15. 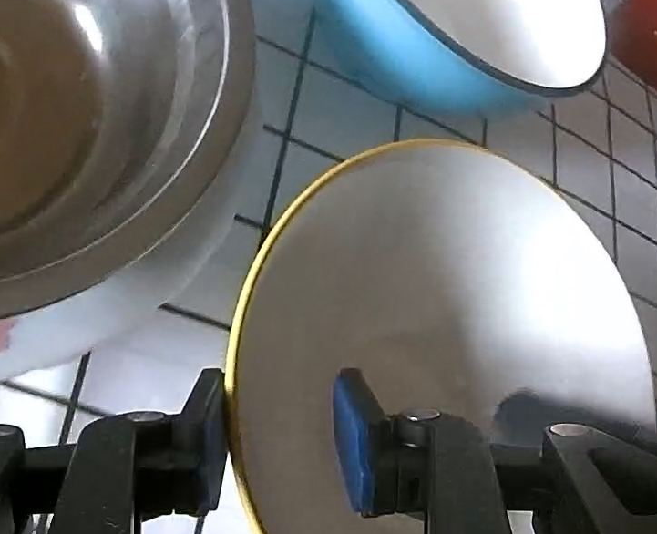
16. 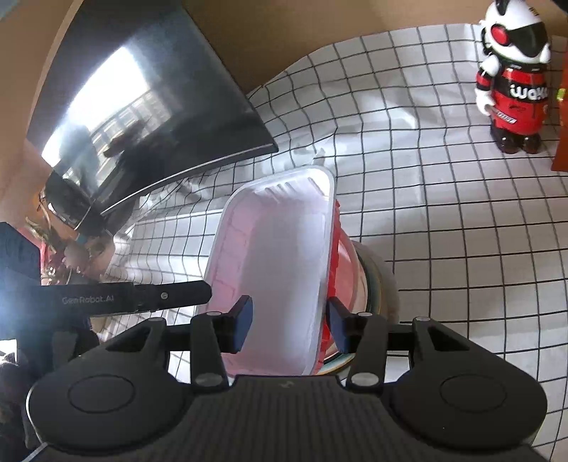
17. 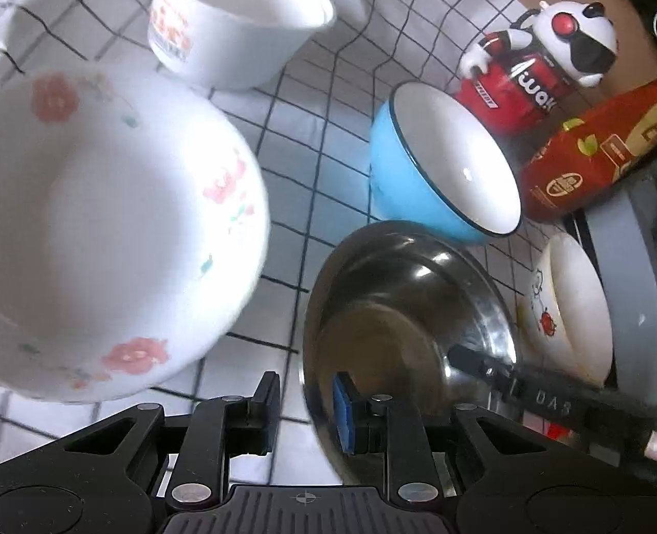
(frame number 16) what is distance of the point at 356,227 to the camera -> 36.0 centimeters
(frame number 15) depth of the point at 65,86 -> 20.1 centimeters
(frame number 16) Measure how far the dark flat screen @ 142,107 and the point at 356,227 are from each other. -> 40.4 centimeters
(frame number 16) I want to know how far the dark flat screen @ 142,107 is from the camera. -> 36.1 centimeters
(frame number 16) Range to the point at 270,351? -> 17.4 centimeters
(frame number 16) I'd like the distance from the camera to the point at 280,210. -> 23.0 centimeters
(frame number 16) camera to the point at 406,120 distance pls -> 34.5 centimeters
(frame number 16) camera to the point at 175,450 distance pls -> 3.3 centimeters
